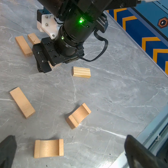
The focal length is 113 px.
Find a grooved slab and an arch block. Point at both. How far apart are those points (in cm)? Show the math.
Grooved slab: pixel (81, 72), depth ≈ 37.3 cm
Arch block: pixel (48, 148), depth ≈ 24.7 cm
Gap in the image plane ≈ 18.2 cm
Depth gap = 37.3 - 24.7 = 12.6 cm
Straight-line distance = √(gap in the image plane² + depth gap²) = √(18.2² + 12.6²) = 22.1 cm
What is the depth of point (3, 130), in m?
0.25
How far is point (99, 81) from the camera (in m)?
0.39
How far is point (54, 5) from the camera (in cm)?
19.0
